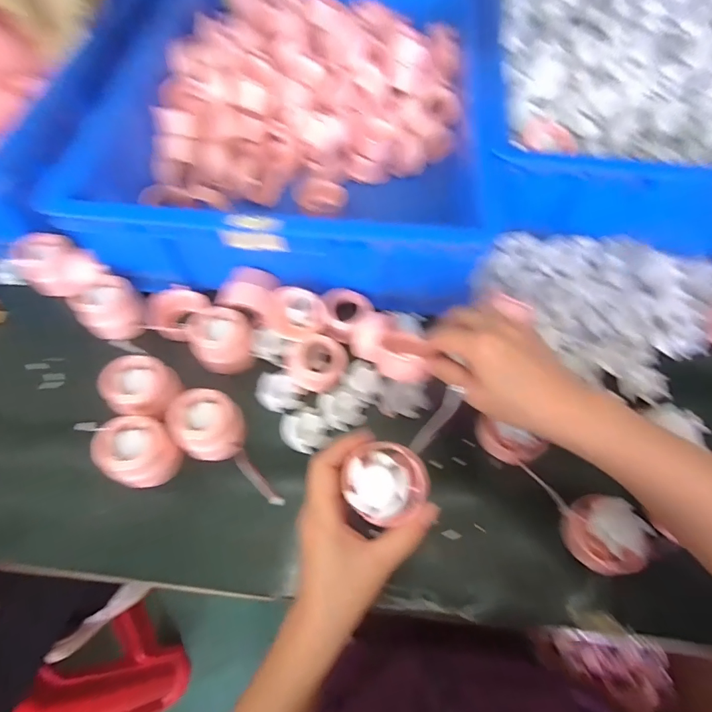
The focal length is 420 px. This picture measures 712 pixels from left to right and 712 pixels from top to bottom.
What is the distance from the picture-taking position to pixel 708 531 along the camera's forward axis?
0.889 feet

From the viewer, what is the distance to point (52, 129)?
446 mm

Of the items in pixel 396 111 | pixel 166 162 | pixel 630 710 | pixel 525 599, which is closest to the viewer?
pixel 525 599

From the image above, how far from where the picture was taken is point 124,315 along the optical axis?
0.442 m

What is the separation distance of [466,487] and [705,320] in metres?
0.308

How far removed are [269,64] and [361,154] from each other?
0.165 m

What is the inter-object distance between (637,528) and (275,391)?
12.73 inches

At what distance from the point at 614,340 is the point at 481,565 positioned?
10.13 inches

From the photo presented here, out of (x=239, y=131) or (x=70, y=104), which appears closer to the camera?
(x=70, y=104)

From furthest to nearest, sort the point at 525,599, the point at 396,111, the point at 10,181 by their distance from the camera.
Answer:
1. the point at 396,111
2. the point at 10,181
3. the point at 525,599

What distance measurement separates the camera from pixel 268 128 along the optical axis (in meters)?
0.551

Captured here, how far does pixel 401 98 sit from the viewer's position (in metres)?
0.554

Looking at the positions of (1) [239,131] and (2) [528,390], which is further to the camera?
(1) [239,131]

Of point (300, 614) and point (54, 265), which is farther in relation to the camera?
point (54, 265)

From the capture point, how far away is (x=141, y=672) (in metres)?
0.742

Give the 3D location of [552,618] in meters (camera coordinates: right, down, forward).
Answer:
(0.151, 0.204, 0.323)

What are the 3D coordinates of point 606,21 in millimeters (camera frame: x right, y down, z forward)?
(273, -365, 484)

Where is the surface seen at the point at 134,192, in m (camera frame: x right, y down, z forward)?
(-0.272, -0.199, 0.516)

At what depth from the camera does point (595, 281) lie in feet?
1.518

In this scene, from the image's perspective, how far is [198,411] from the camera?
36.3 centimetres

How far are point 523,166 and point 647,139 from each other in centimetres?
15.1

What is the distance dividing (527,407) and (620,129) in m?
0.358

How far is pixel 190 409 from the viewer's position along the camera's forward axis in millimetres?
365
